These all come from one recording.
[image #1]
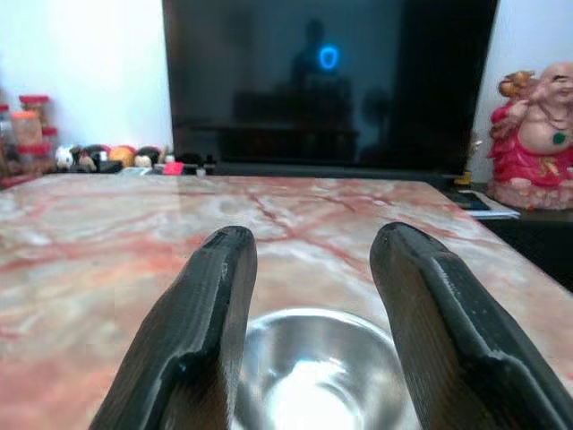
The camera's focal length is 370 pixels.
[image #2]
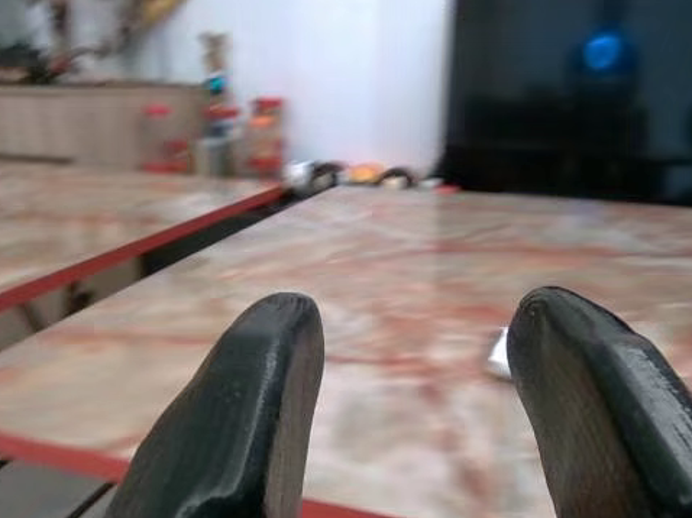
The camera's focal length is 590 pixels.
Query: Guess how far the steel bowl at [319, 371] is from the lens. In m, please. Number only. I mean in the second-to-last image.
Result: 0.263
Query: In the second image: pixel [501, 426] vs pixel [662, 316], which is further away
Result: pixel [662, 316]
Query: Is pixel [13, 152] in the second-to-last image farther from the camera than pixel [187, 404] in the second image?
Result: Yes
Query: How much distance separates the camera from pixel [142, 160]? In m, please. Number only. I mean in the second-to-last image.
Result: 1.409
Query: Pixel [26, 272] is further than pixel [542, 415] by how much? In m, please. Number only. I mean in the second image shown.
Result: 0.529
